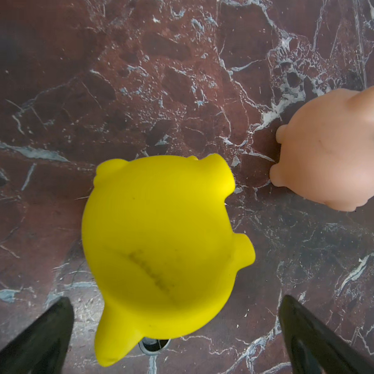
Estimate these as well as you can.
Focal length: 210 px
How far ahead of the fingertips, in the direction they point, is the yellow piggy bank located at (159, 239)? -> The axial distance from the jaws to the yellow piggy bank located at (159, 239) is 0.025 m.
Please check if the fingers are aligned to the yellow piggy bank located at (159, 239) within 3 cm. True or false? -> true
